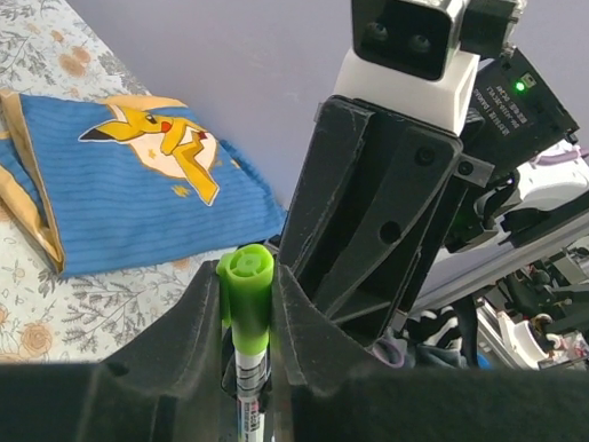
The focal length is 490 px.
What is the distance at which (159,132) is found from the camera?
677 millimetres

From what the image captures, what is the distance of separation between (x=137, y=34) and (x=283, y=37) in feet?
0.81

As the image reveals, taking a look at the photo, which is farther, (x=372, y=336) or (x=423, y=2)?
(x=372, y=336)

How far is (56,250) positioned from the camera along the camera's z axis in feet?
1.49

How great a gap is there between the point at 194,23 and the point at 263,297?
741mm

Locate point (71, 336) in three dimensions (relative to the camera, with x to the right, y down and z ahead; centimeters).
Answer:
(-20.4, 10.5, 43.6)

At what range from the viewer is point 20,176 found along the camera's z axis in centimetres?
46.1

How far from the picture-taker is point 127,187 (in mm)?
587

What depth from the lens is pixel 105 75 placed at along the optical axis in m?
0.69

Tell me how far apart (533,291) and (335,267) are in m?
1.45

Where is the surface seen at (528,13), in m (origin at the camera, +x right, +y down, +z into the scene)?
(0.319, -0.284, 0.686)

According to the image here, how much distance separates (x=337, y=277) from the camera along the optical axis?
0.617 feet

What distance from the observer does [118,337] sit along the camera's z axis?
47.6cm

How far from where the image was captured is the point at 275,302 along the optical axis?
113mm

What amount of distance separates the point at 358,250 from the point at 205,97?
0.69m

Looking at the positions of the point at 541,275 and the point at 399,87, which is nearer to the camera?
the point at 399,87

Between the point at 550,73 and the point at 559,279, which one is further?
the point at 559,279

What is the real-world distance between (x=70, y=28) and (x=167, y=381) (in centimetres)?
76.4

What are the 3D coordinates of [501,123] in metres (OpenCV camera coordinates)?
(0.106, -0.051, 0.261)

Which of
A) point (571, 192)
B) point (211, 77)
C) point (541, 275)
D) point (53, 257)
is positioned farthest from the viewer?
point (541, 275)

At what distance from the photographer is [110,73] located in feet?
2.32

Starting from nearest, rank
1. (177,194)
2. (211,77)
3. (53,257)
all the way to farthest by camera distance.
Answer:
(53,257), (177,194), (211,77)

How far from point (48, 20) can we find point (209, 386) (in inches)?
28.96
